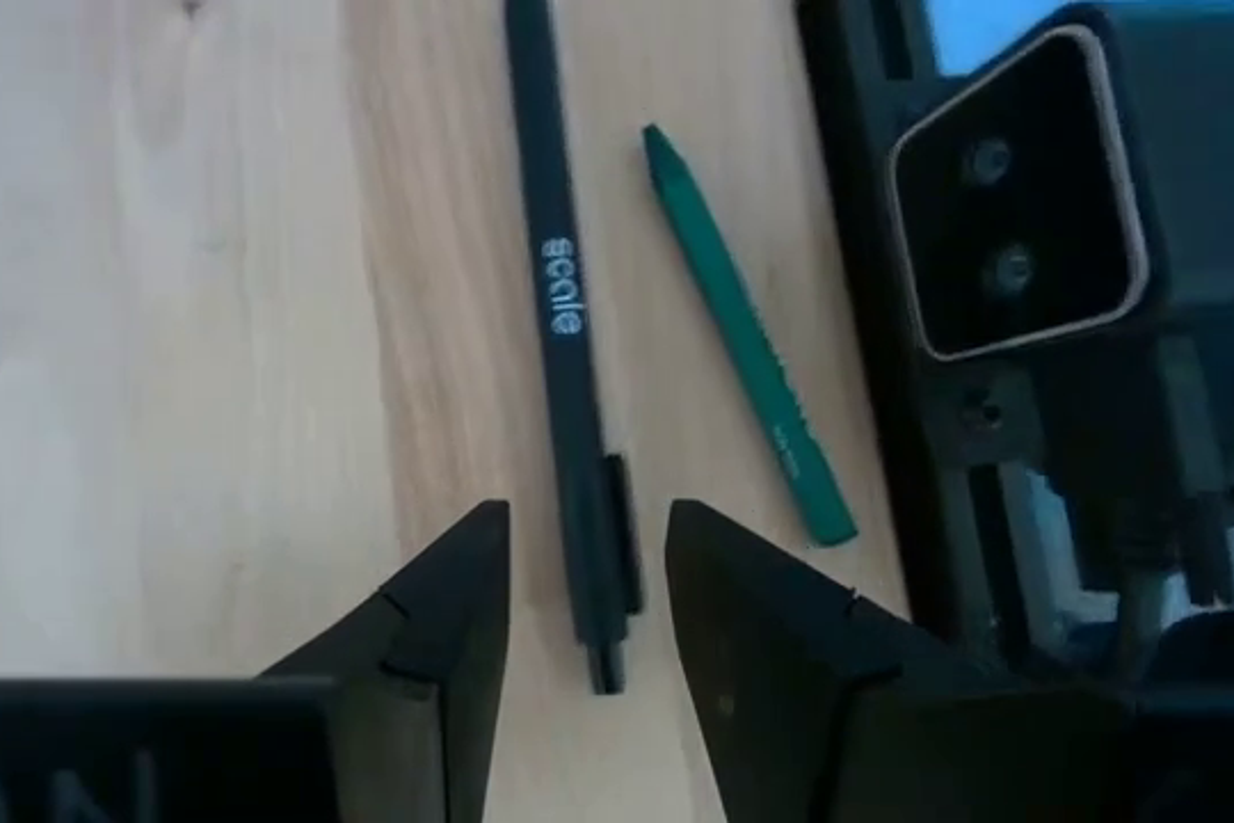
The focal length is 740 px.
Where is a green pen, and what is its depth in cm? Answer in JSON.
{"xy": [693, 227], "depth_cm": 14.7}
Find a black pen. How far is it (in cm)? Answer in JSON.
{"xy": [602, 570], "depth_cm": 13.5}
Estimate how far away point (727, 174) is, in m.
0.155
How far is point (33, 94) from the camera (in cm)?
14.5
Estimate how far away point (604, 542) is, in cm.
13.6
